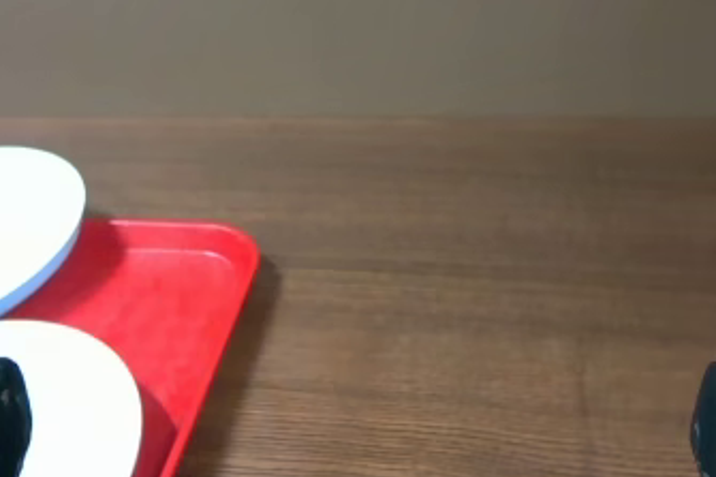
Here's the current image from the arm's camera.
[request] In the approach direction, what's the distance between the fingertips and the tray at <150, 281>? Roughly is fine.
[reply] Only counting the approach direction, the tray at <150, 281> is forward of the fingertip plane by 27 centimetres.
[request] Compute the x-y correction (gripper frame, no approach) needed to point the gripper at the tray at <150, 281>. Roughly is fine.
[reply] The alignment correction needed for the tray at <150, 281> in the gripper frame is 13 centimetres to the left and 18 centimetres down.
